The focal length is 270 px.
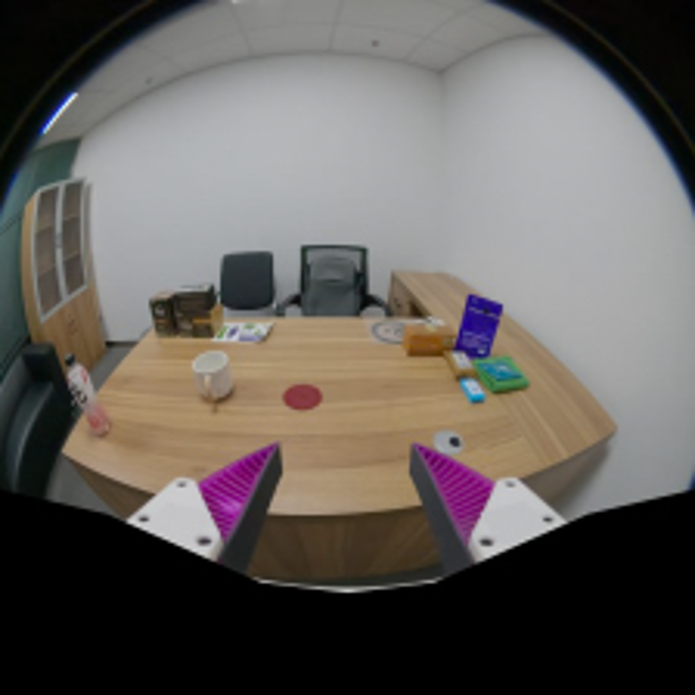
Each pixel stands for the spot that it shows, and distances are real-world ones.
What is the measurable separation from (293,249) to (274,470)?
1.97 metres

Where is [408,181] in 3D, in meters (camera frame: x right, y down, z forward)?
(0.444, -1.222, 1.707)

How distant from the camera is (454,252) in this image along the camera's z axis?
1736 millimetres

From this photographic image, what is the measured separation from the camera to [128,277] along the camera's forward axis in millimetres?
1746

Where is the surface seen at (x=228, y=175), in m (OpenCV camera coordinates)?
(-0.870, -1.243, 1.532)

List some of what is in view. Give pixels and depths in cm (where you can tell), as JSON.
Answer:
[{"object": "wooden cabinet", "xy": [63, 274]}, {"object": "purple-faced stand", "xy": [479, 324], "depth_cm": 76.8}, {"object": "small pale cup", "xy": [212, 376], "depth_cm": 54.0}, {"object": "box", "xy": [184, 311], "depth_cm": 78.2}, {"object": "large wooden table", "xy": [311, 451], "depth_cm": 48.5}, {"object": "round red coaster-like disc", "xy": [305, 398], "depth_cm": 61.6}]

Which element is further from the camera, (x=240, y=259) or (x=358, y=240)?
(x=358, y=240)

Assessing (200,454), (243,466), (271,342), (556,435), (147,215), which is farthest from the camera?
(147,215)

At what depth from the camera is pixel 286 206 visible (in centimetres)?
172.5

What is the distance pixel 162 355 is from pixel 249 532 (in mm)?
854

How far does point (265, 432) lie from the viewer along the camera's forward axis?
1.695 ft

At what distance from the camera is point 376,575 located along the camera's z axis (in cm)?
73.2

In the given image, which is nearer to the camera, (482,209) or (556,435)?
(556,435)

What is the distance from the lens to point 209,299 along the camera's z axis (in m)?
0.78

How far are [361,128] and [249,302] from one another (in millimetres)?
1494

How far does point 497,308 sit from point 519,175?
32.88 inches

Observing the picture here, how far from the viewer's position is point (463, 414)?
1.921 ft

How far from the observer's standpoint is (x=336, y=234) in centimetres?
187.0
